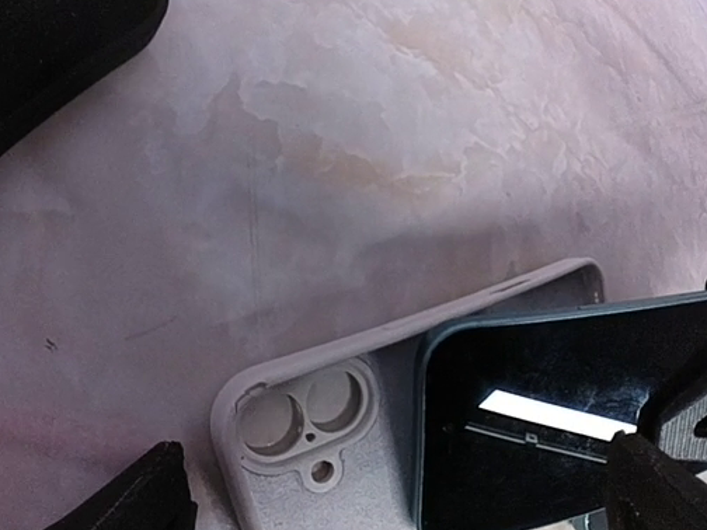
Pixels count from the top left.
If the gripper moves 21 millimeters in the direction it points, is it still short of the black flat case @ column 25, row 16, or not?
Yes.
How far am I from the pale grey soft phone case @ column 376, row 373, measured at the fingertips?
I estimate 40 millimeters.
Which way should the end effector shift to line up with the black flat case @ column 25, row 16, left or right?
Hmm, left.
